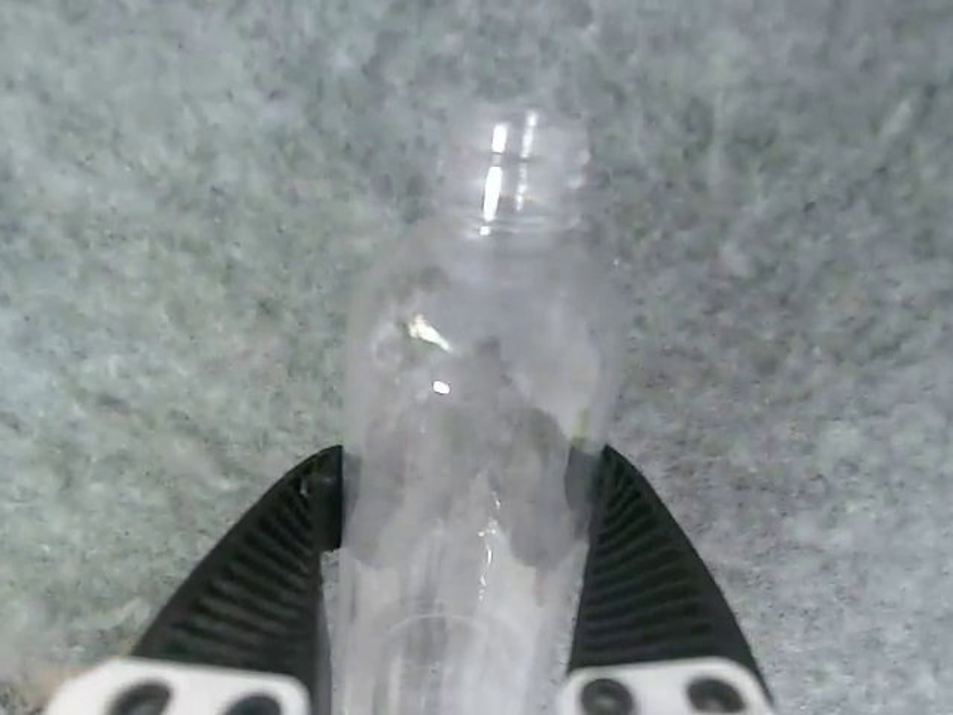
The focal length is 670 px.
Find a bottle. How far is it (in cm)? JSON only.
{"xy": [484, 349], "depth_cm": 12.3}
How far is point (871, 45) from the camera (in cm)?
11.1
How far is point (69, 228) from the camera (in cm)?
13.2
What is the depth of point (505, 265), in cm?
11.9
